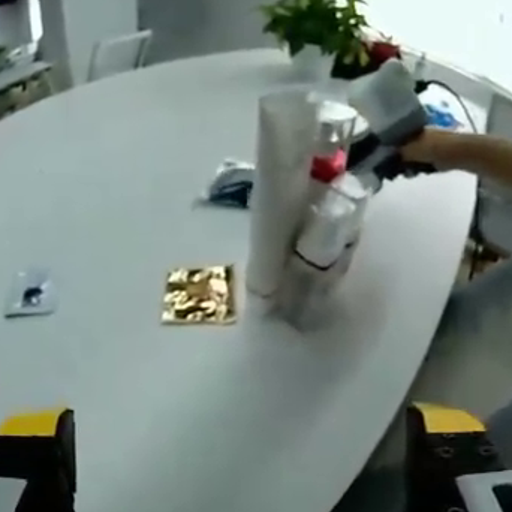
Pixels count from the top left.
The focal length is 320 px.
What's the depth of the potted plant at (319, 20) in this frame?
Approx. 69.1 cm
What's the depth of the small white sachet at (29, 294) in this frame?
Approx. 28.0 cm
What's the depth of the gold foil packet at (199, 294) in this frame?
Approx. 28.5 cm
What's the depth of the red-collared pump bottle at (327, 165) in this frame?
Approx. 20.0 cm
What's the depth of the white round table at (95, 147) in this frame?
Approx. 49.3 cm
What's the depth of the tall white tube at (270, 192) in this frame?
Approx. 17.2 cm
